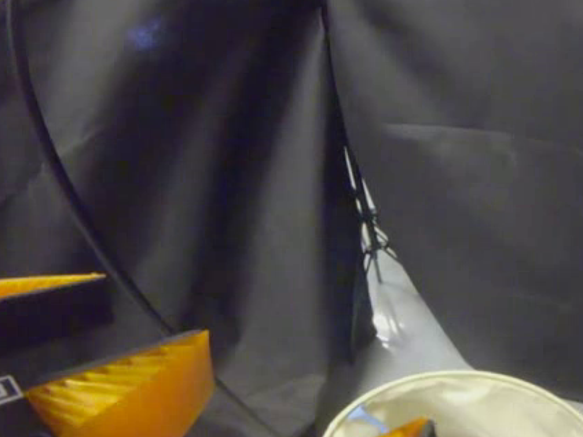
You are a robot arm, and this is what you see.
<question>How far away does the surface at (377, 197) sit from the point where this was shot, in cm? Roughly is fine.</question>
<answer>It's 76 centimetres away.</answer>
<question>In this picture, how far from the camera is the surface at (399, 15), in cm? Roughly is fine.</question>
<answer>Roughly 59 centimetres.</answer>
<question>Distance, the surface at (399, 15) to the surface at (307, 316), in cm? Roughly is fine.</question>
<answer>roughly 62 centimetres</answer>
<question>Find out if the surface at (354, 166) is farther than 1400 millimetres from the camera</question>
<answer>nope</answer>
